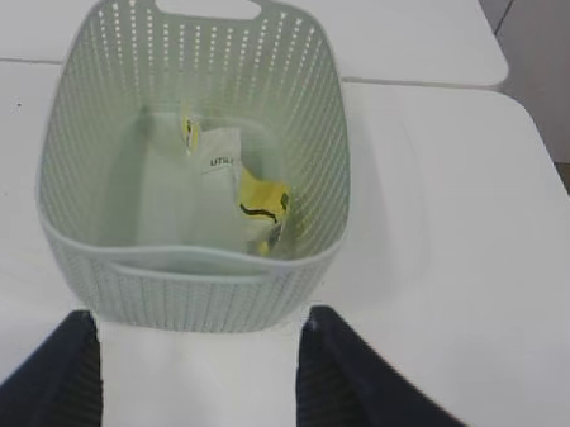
The distance separating the waste paper at (240, 185) from the fingertips is 27.3 centimeters.
To be in line with the basket at (86, 143), the fingertips should slide 6.1 centimeters left.
Looking down the gripper's axis, the fingertips are behind the basket at (86, 143) by 25.3 centimeters.
